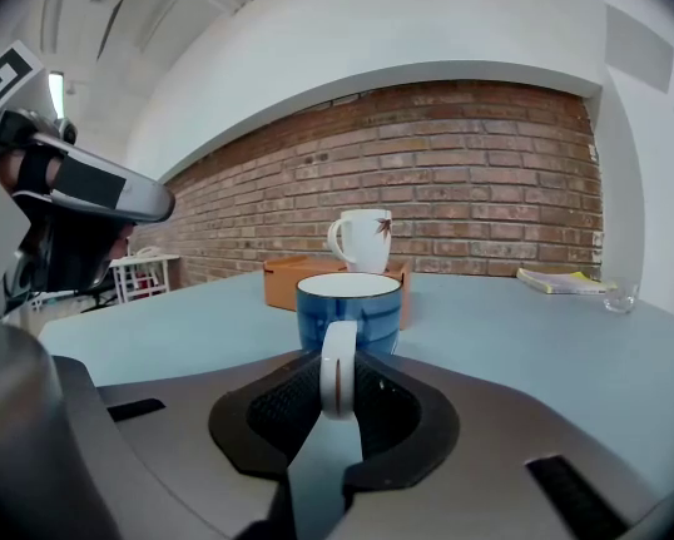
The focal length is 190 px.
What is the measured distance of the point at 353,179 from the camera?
0.638 meters

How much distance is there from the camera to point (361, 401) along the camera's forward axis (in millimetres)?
90

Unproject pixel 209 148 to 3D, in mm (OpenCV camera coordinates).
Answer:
(-755, -709, 862)

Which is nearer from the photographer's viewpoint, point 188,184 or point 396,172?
point 396,172

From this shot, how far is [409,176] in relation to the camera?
22.01 inches

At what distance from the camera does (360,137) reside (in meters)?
0.597

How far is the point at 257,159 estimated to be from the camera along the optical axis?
0.810 metres

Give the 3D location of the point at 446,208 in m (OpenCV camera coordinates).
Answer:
(0.347, -0.191, 0.530)

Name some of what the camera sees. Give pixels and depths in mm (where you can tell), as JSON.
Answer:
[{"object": "white mug", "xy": [366, 241], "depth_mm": 250}, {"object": "small glass", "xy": [616, 303]}, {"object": "thin book", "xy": [566, 281]}]

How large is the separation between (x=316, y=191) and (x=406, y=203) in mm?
351

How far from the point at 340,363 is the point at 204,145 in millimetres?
1291

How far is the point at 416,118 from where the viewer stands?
1.656 ft

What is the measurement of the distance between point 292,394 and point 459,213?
0.639 m

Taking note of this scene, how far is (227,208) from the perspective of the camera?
0.954m

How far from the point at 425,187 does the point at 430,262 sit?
0.805ft

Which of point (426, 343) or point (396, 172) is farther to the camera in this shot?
point (396, 172)

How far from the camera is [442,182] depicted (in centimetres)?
51.9
